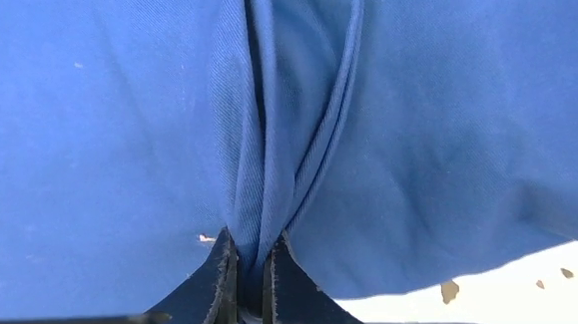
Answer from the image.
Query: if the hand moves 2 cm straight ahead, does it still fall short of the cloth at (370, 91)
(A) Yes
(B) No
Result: A
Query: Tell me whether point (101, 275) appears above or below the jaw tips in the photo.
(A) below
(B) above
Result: A
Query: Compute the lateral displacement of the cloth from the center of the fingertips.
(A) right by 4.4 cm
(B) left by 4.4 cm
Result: A
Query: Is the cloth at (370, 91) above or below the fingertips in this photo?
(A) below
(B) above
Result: B
